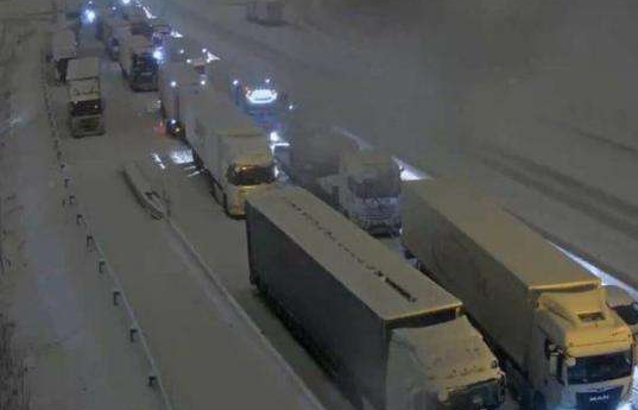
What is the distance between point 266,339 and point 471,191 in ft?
19.9

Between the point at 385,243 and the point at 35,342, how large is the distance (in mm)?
10122

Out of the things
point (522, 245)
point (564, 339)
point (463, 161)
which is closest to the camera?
point (564, 339)

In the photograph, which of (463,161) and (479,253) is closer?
(479,253)

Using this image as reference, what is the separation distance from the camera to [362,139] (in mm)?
36181

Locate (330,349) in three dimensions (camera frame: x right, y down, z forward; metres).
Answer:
(0.22, 2.71, 16.41)

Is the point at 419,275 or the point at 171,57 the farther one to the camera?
the point at 171,57

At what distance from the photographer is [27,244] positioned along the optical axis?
2464cm

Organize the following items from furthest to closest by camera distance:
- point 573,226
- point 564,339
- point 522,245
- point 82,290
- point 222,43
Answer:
point 222,43
point 573,226
point 82,290
point 522,245
point 564,339

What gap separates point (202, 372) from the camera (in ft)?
55.4

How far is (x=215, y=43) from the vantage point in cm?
6068

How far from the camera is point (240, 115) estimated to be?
29.0 m

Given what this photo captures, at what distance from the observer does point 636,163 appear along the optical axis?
32.0m

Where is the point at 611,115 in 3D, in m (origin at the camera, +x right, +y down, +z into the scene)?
(12.83, -3.92, 38.59)

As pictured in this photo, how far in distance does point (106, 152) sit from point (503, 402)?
76.5 feet

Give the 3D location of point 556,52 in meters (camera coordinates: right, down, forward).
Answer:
(13.80, -8.84, 50.92)

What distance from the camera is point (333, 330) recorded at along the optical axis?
16.2 metres

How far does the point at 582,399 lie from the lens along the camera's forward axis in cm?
1476

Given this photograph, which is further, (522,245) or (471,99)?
(471,99)

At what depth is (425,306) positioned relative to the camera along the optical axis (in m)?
14.6

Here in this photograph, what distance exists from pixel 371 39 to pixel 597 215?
36.6 m

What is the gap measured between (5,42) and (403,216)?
54960 mm

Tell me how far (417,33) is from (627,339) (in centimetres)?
4779
